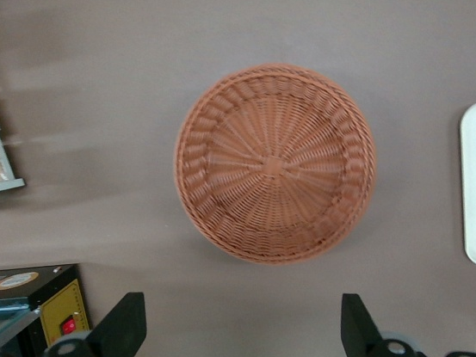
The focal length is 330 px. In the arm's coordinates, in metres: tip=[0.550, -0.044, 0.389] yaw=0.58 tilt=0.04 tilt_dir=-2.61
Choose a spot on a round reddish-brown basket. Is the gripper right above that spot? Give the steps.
Round reddish-brown basket: at (275, 151)
Spot straight below the gripper: (271, 185)
Offset right in the image ~ 0.006 m
Offset up in the image ~ 0.052 m
Image right, in the arm's axes = (cos(yaw), sin(yaw)) = (cos(0.58), sin(0.58)) = (0.836, 0.548)
Image up, in the arm's axes = (-sin(yaw), cos(yaw)) = (-0.548, 0.836)
Move = offset right * image right + offset up * image up = 0.006 * (0.836, 0.548) + 0.052 * (-0.548, 0.836) = (-0.023, 0.047) m
Goal = tip + move = (0.550, -0.044) + (-0.023, 0.047) = (0.527, 0.003) m
Length of the move = sqrt((-0.023)**2 + 0.047**2) = 0.052 m
Lined up (within 0.02 m)? 0.052 >= 0.02, so no
